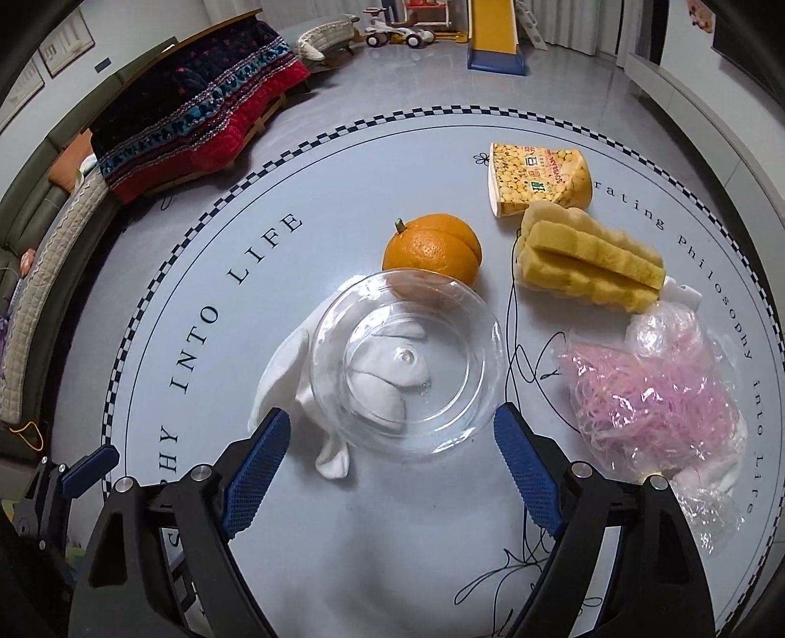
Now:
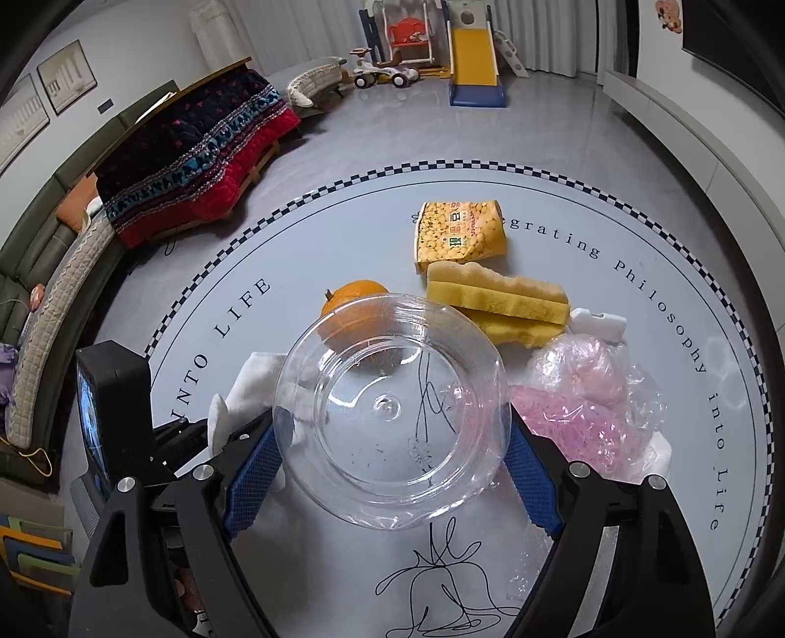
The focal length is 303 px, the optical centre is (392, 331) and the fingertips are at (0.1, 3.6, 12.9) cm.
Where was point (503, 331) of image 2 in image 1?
[611, 289]
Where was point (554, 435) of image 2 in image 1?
[679, 407]
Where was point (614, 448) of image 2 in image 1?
[722, 424]
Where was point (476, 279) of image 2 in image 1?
[587, 227]
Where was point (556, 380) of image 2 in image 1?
[661, 348]
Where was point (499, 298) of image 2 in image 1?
[611, 251]
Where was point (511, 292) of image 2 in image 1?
[620, 247]
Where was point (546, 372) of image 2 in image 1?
[652, 339]
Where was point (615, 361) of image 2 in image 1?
[707, 335]
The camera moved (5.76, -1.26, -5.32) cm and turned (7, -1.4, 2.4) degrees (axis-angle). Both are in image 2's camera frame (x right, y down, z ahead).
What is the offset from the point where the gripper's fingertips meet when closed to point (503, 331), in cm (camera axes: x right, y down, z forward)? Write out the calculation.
Match in image 1: (611, 289)
Lens distortion: too large to triangulate
Depth by eye ≈ 19.6 cm
Right of the camera ≈ 7.6 cm
Down from the camera ≈ 0.0 cm
From the fingertips = (right, down, depth) - fingertips = (7.6, 0.0, 19.6) - (0.1, 3.6, 12.9) = (7.5, -3.6, 6.7) cm
If I closed now, would that point be between the fingertips? no
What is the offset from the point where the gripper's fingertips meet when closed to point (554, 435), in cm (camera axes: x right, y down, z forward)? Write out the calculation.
Match in image 1: (679, 407)
Lens distortion: too large to triangulate
Depth by eye ≈ 13.5 cm
Right of the camera ≈ 8.5 cm
Down from the camera ≈ 5.4 cm
From the fingertips = (right, down, depth) - fingertips = (8.5, 5.4, 13.5) - (0.1, 3.6, 12.9) = (8.4, 1.8, 0.6) cm
If I closed now, would that point be between the fingertips? no
